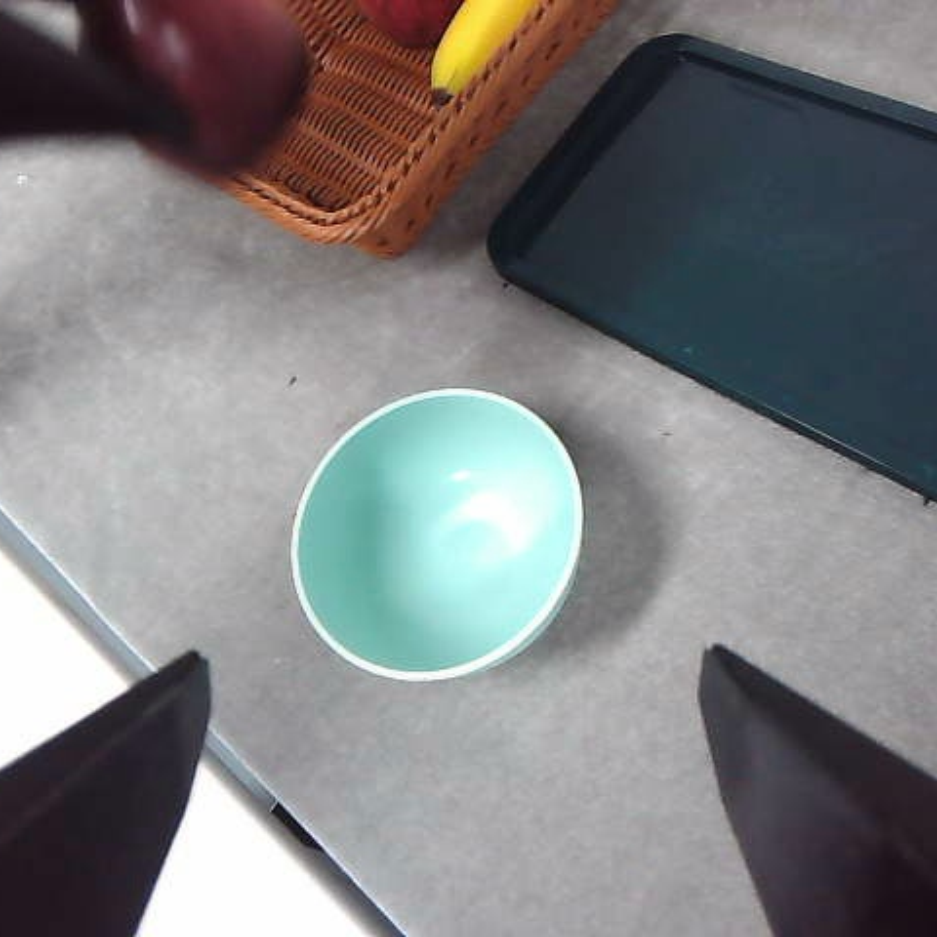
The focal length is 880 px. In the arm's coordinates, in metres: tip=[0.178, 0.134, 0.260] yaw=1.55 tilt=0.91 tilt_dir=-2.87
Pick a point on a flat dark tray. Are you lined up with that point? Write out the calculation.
Flat dark tray: at (801, 252)
Going straight down, the gripper lands at: (675, 841)
Gap right in the image ≈ 0.083 m
Gap up in the image ≈ 0.241 m
Image right, in the arm's axes = (cos(yaw), sin(yaw)) = (cos(1.55), sin(1.55)) = (0.021, 1.000)
Image up, in the arm's axes = (-sin(yaw), cos(yaw)) = (-1.000, 0.021)
Move = gap right · image right + gap up · image up = 0.083 · (0.021, 1.000) + 0.241 · (-1.000, 0.021) = (-0.239, 0.088) m
New position = tip + move = (0.178, 0.134) + (-0.239, 0.088) = (-0.061, 0.222) m
Length of the move = √((-0.239)² + 0.088²) = 0.255 m
Lined up (within 0.02 m)? 0.255 ≥ 0.02, so no
